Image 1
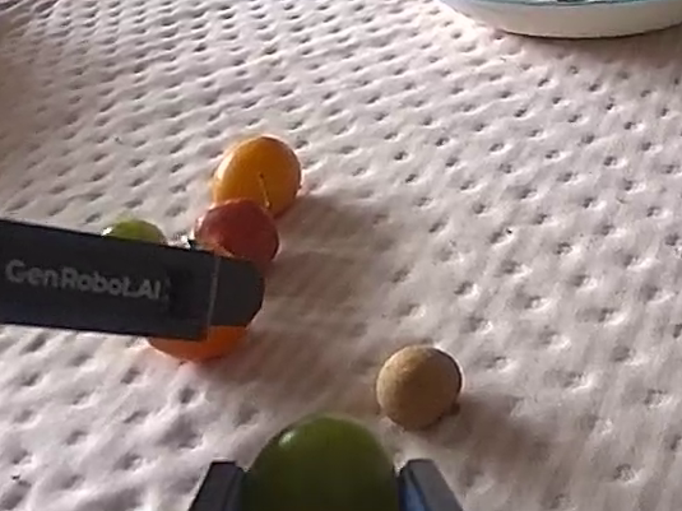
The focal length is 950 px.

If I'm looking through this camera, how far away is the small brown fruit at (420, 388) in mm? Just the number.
262

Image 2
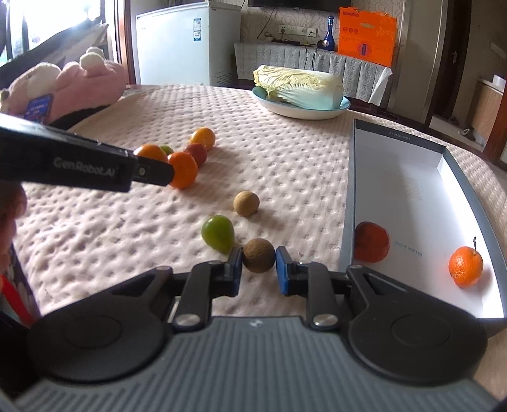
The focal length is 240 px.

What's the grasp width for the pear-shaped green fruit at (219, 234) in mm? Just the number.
29

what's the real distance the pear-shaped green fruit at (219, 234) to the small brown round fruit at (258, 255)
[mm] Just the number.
54

